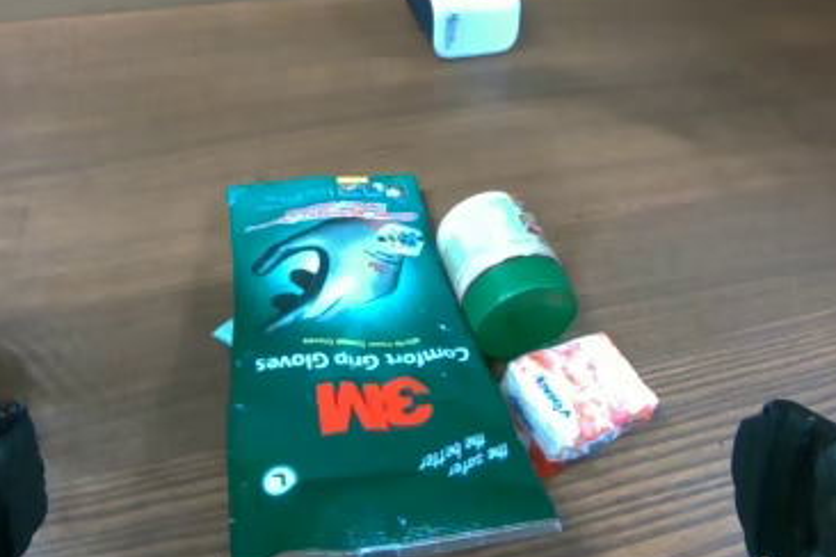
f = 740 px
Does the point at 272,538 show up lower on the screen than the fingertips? Yes.
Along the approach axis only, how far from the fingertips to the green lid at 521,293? 10.8in.
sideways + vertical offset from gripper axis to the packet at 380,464 0.4in to the left, 7.6in down.
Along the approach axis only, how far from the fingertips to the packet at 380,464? 6.9in.
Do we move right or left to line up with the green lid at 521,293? Right.
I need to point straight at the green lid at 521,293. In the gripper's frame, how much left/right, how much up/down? 2.7in to the right, 6.6in down.
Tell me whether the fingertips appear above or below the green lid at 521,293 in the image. Below.
